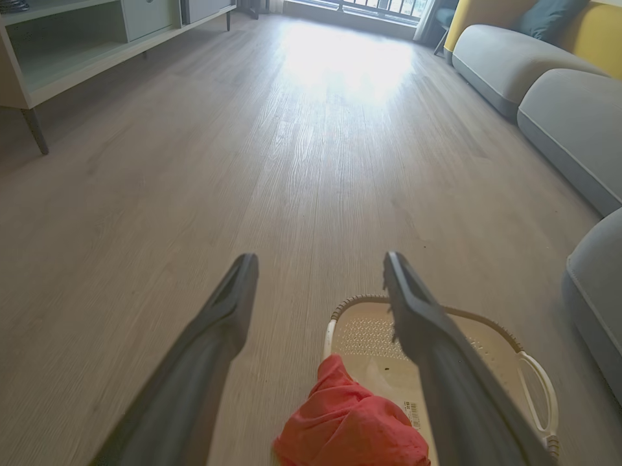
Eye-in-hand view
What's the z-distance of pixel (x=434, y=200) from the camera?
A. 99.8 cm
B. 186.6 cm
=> A
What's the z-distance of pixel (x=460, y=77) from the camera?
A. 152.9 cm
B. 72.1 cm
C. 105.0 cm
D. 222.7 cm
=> D
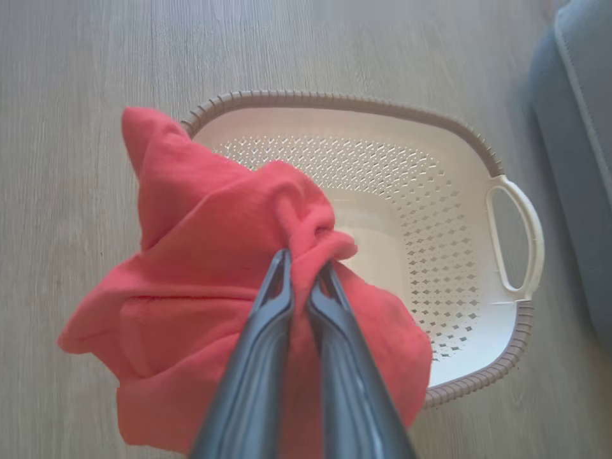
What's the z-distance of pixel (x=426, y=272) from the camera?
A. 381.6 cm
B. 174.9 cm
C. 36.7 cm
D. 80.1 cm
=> C
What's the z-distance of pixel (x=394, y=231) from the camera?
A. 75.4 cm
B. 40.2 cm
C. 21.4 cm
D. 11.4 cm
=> B
